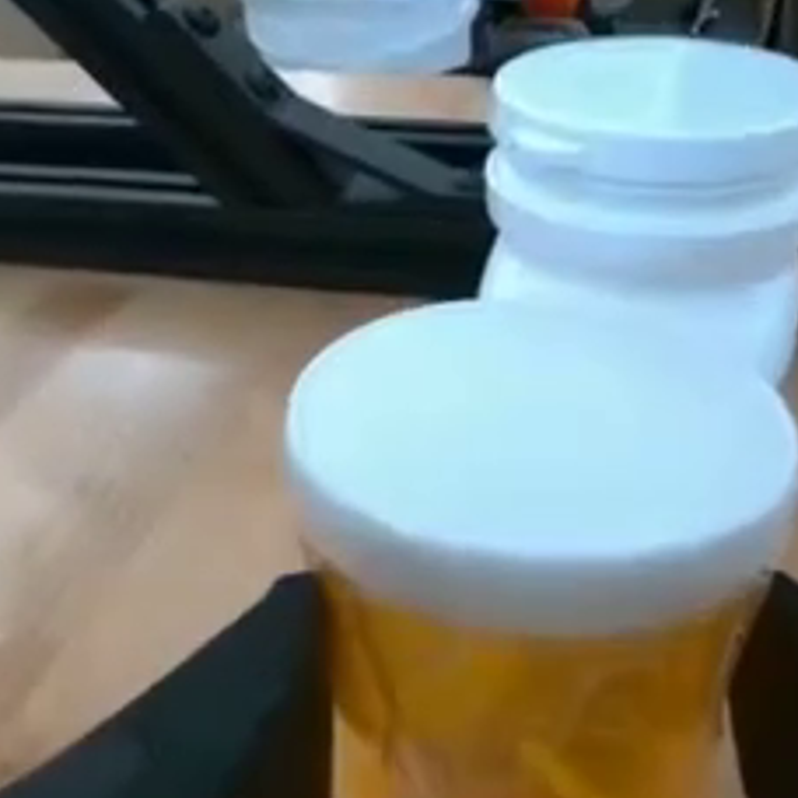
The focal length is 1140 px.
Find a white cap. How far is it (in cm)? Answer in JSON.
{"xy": [544, 467], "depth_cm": 9.0}
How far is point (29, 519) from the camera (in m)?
0.201
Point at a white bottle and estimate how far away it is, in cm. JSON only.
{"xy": [663, 131], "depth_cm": 11.3}
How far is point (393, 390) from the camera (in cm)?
9.9
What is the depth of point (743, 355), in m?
0.121
